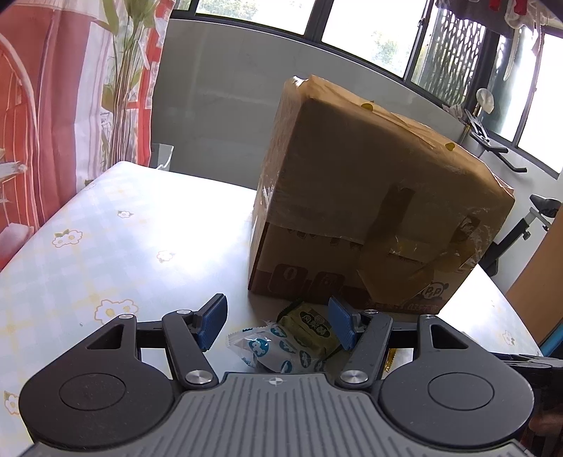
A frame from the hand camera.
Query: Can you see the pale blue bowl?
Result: no
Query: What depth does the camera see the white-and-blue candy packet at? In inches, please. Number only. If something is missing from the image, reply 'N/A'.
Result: 7.7
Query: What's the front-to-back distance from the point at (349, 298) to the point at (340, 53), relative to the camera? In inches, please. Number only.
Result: 39.3
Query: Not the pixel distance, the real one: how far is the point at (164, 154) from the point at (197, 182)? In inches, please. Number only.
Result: 26.4
